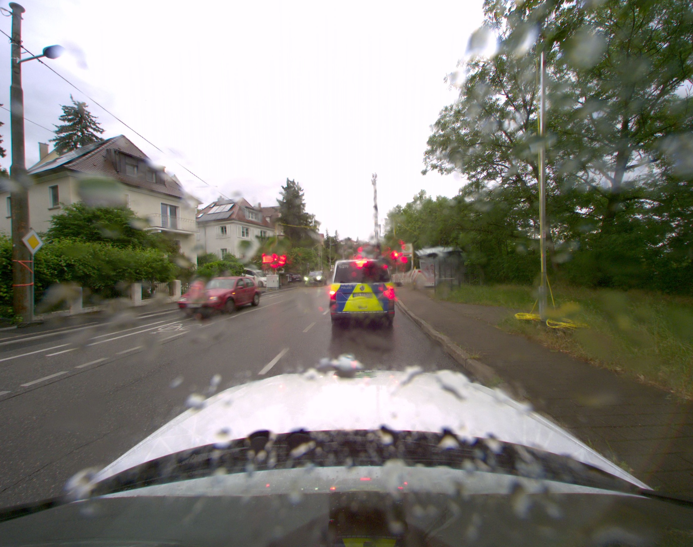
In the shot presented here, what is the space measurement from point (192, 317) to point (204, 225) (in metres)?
31.2

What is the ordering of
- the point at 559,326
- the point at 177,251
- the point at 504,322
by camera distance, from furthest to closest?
the point at 177,251
the point at 504,322
the point at 559,326

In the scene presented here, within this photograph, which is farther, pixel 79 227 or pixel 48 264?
pixel 79 227

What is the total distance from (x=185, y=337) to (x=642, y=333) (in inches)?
351

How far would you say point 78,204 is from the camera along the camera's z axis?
14.4 metres

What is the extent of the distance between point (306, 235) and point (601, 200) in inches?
1666

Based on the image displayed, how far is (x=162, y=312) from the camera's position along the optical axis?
1012 centimetres

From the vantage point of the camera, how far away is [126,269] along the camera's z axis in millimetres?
11371

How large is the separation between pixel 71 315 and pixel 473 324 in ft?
43.7

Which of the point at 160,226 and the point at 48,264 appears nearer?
the point at 48,264

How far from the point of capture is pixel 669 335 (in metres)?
4.11

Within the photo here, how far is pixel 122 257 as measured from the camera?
1104cm

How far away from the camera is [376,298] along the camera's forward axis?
23.3 feet

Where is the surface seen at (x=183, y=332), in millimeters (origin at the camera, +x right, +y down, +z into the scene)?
(-4420, 1570, 6808)

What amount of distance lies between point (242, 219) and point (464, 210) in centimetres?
3015

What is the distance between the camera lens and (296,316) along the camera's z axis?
9367 mm

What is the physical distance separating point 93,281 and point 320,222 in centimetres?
5685

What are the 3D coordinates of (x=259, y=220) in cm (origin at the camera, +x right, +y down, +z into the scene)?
(-1402, -775, 3952)

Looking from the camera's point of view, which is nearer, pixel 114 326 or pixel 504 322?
pixel 504 322

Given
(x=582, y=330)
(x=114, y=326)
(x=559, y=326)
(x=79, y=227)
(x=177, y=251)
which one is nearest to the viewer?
(x=582, y=330)

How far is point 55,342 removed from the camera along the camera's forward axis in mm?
6016

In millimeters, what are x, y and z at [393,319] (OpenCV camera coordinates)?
(1184, 1342, 7361)

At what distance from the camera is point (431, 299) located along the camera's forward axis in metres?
12.8
